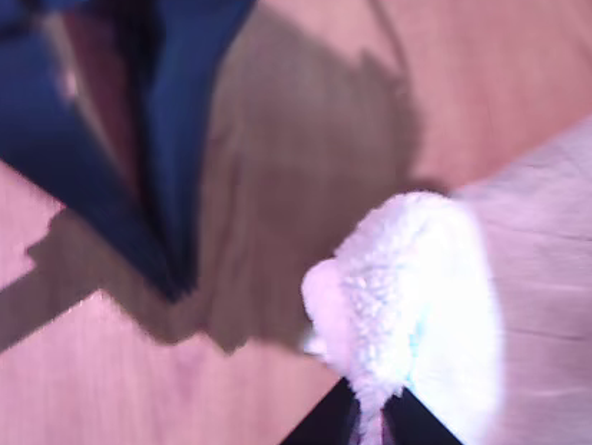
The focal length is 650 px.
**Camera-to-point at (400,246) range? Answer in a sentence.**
It's about 140 mm away.

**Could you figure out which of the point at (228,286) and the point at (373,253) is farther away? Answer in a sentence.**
My answer is the point at (228,286).

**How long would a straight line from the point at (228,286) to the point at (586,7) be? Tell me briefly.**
About 188 mm.

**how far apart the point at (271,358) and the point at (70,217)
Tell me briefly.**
Estimated: 81 mm.

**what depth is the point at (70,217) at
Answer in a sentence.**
It's about 225 mm away.

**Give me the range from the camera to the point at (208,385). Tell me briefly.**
Close to 214 mm.

